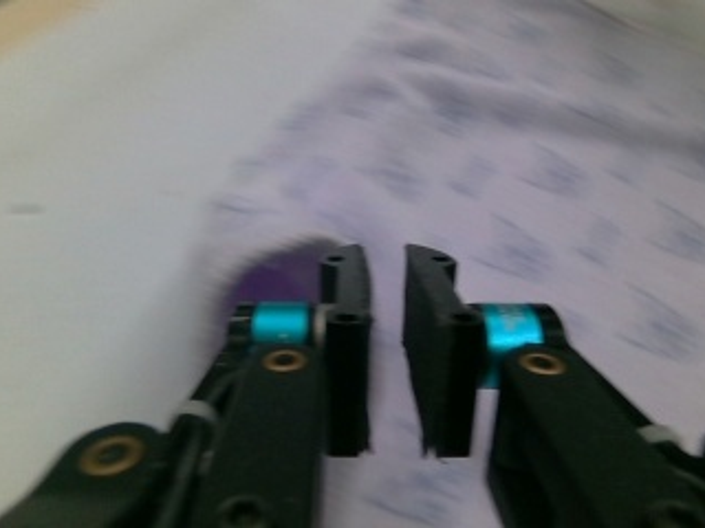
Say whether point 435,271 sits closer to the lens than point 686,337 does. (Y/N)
Y
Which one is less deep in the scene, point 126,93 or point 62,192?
point 62,192
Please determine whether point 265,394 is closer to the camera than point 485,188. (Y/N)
Y
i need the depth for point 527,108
26.5 centimetres
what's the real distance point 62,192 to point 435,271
17.3 centimetres
